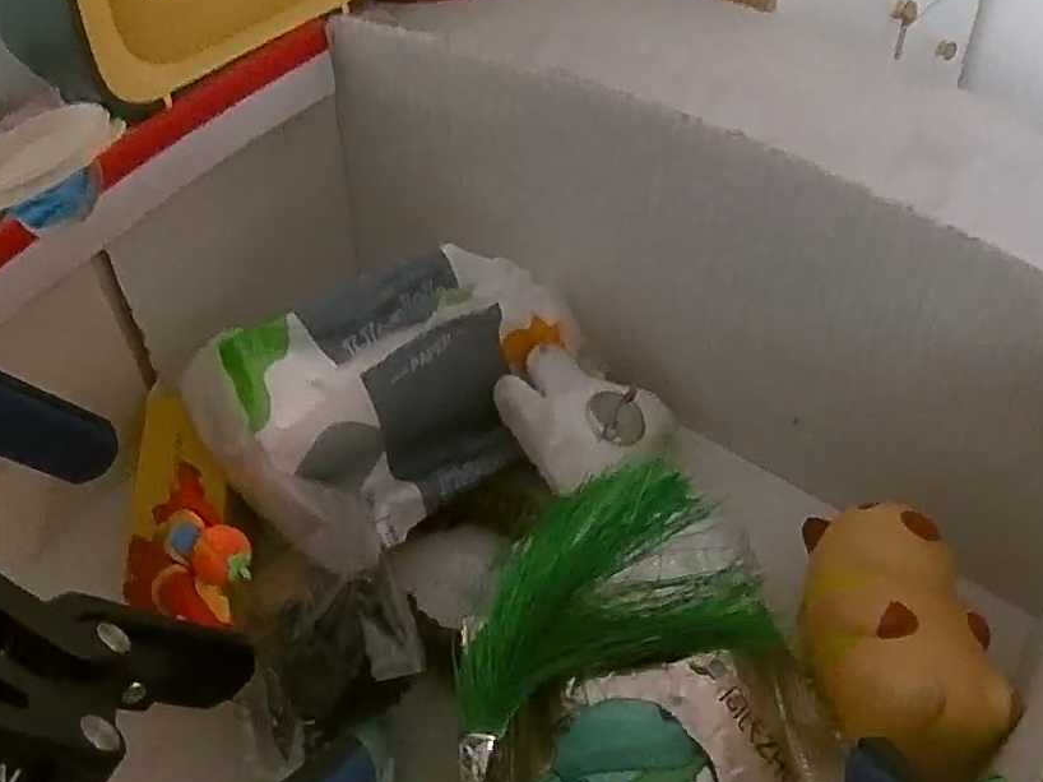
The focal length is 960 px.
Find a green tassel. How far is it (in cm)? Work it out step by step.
Location: (568, 611)
Opposite edges: (563, 496), (619, 671)
Size in pixels = √((619 - 563)² + (671 - 496)²) = 184 px
Physical size ≈ 4.2 cm
Depth = focal length × physical size / size in pixels = 960 × 4.2 / 184 = 21.9 cm
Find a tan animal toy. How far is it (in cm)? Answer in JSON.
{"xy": [900, 663], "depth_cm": 20.6}
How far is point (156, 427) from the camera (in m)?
0.262
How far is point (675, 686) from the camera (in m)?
0.208
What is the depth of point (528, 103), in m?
0.251
